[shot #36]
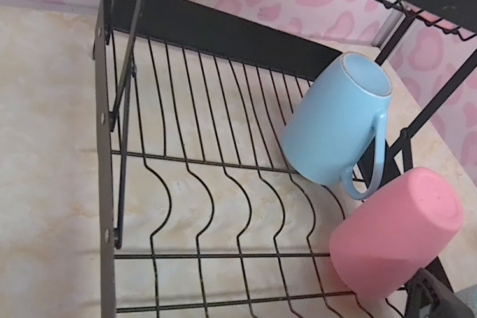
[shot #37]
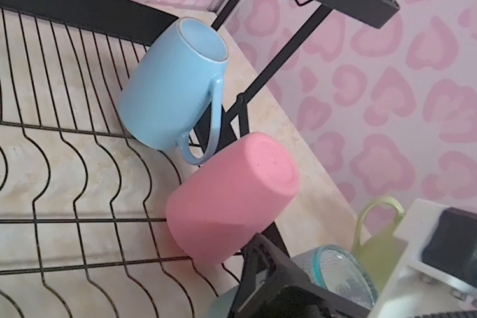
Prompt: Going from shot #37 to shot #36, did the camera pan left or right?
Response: left

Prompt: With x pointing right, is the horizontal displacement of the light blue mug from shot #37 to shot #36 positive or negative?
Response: positive

